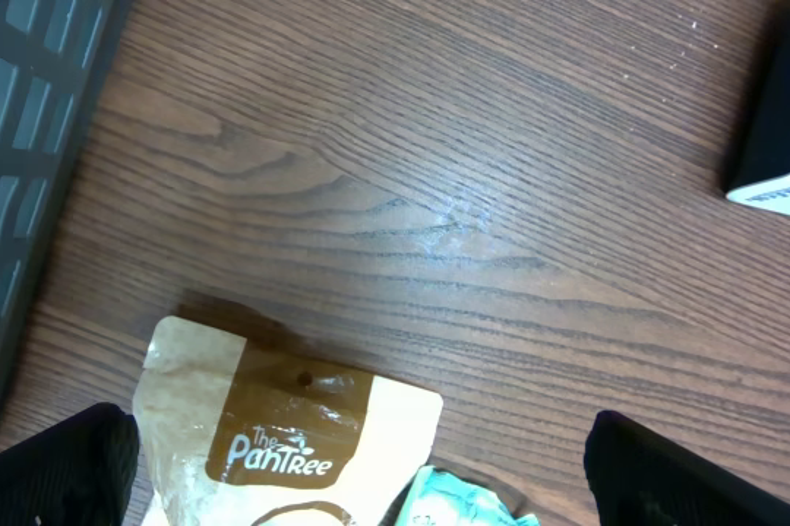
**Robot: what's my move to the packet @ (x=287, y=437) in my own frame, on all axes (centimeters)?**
3.2 centimetres left, 10.3 centimetres down and 9.7 centimetres forward.

